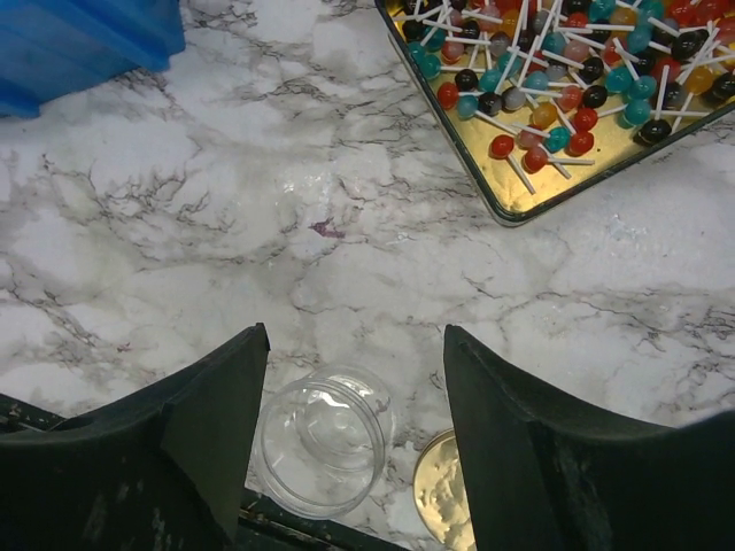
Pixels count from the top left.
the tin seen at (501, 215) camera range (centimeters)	25
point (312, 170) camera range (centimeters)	33
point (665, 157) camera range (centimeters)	27
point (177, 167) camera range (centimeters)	36
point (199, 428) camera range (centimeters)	9
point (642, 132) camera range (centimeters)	26
